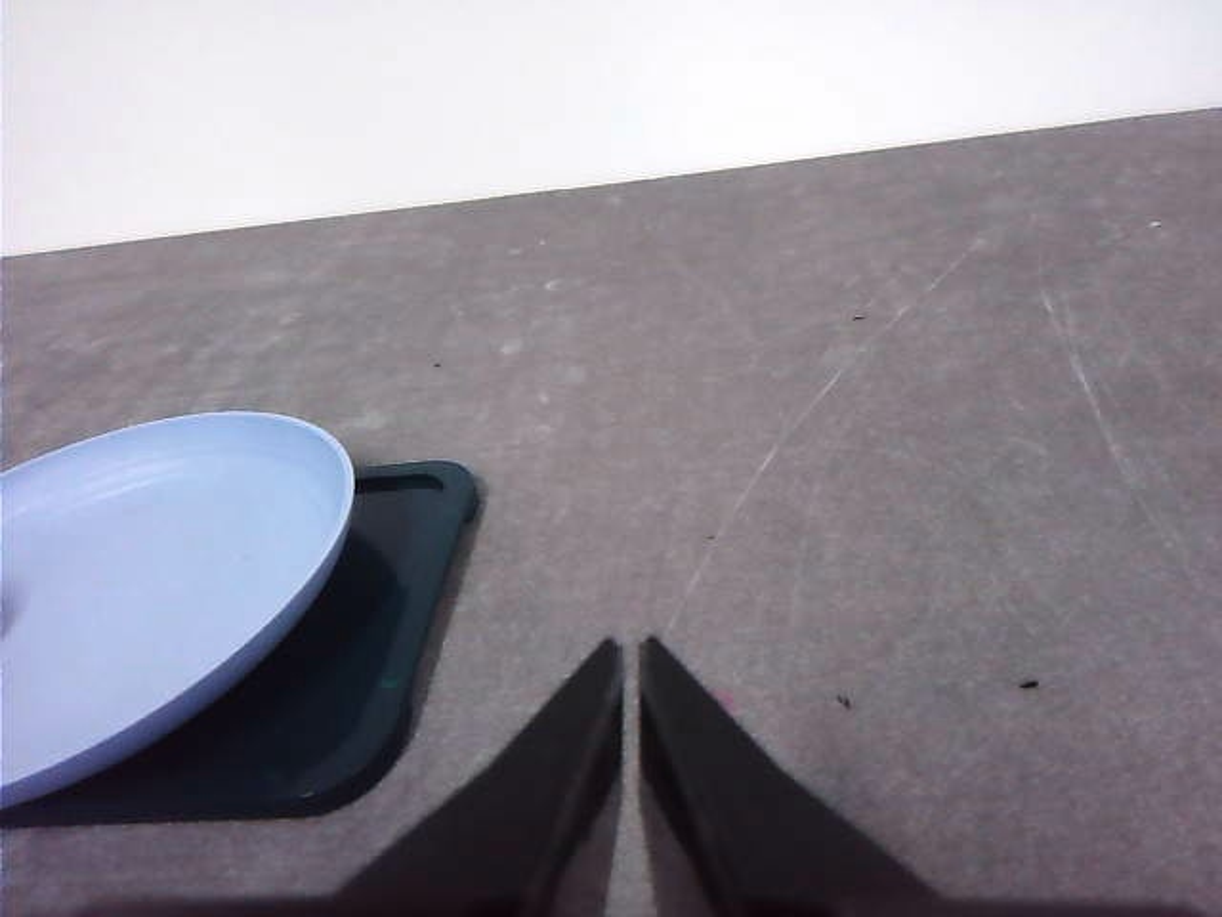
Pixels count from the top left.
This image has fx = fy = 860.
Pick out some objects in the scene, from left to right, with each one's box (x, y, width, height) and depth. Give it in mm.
- black tray: [0, 462, 477, 365], 267 mm
- light blue plate: [0, 413, 353, 395], 332 mm

